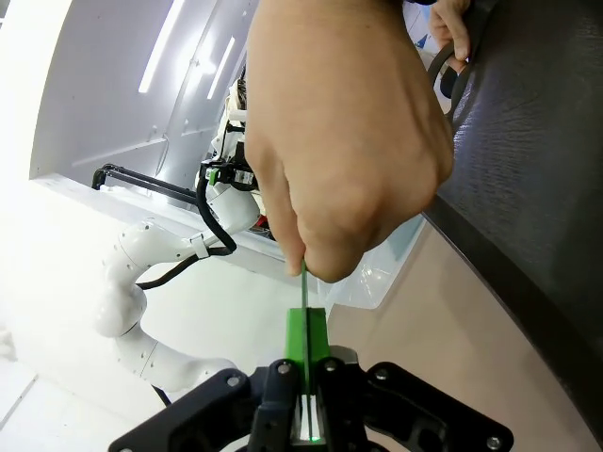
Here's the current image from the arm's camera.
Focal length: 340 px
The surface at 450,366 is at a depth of 0.343 meters.
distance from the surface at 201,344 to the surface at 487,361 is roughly 1.980 meters
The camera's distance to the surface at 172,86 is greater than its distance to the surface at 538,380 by 3.219 meters.
